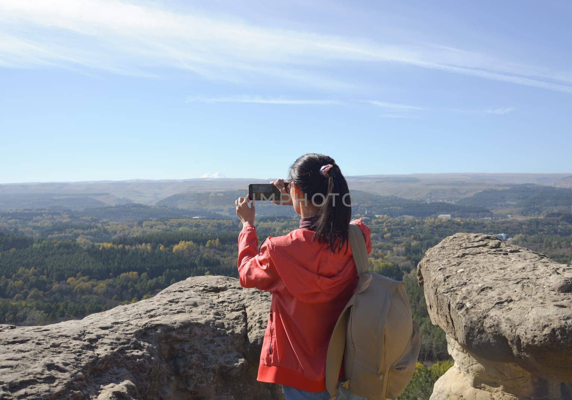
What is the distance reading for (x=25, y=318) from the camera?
36.7 m

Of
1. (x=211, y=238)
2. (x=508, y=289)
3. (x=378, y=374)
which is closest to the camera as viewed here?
(x=378, y=374)

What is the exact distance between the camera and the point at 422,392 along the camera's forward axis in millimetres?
18629

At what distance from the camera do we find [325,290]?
307cm

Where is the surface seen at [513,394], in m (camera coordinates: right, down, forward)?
(2.94, 2.51, 5.46)

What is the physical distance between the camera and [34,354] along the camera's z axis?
10.6ft

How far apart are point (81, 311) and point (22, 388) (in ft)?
142

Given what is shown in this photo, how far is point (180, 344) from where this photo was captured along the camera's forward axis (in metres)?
4.47

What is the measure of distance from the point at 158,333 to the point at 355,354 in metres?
2.29

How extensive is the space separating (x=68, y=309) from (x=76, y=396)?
144ft

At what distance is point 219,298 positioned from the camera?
5596 mm

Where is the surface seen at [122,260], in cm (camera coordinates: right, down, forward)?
(-2356, 872, 6020)

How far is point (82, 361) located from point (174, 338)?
1.14 m

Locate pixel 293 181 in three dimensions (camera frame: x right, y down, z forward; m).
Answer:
(0.05, -0.14, 3.21)

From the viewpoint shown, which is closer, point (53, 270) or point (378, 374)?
point (378, 374)

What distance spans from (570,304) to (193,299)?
4.25 metres

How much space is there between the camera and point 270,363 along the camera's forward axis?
315cm

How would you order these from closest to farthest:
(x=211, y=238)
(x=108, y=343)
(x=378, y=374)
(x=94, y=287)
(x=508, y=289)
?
(x=378, y=374) < (x=108, y=343) < (x=508, y=289) < (x=94, y=287) < (x=211, y=238)

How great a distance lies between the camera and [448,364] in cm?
2923

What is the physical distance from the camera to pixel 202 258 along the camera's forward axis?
190 ft

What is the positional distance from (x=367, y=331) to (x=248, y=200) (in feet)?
4.93

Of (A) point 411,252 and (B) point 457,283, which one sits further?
(A) point 411,252
